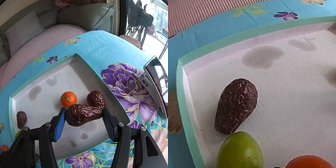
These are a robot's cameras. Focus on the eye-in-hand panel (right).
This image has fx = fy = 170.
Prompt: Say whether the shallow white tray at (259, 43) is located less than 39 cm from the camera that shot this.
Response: Yep.

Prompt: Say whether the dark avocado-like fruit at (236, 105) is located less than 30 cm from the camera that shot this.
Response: Yep.

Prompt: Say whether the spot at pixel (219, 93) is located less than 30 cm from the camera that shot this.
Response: Yep.

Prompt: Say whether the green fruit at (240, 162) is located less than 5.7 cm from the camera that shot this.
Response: Nope.

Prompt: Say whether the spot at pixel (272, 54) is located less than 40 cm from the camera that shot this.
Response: Yep.

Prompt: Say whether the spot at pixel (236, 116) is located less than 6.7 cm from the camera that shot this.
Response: Nope.

